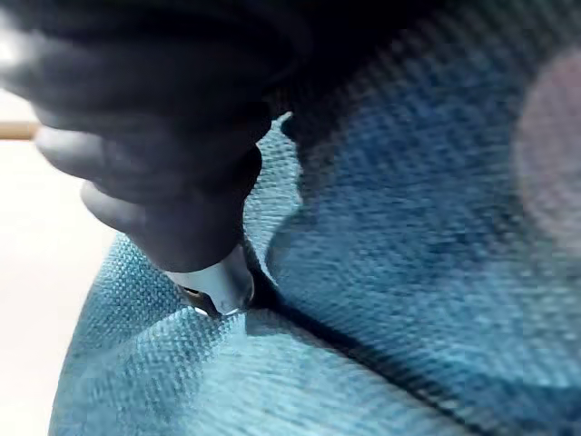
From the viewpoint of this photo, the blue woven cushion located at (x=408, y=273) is 6.8 cm away.
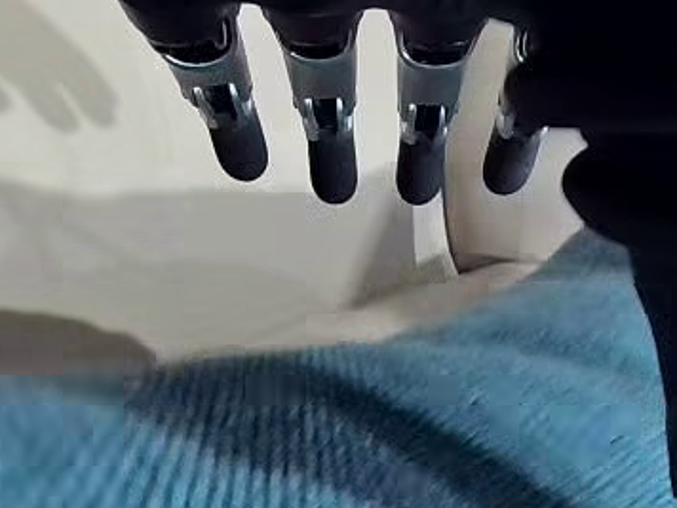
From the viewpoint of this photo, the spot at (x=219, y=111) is 12.8 cm away.
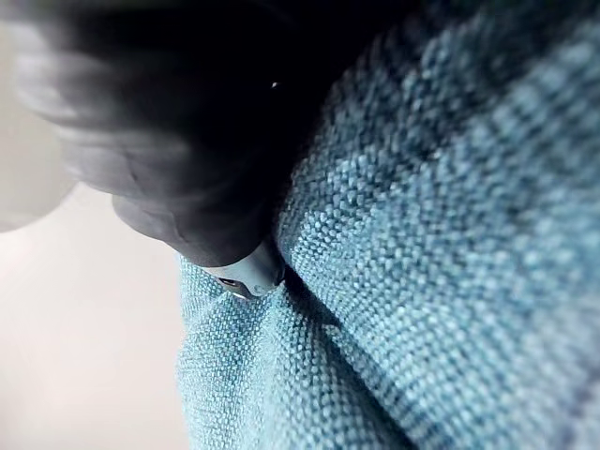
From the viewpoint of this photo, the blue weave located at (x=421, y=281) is 5.1 cm away.
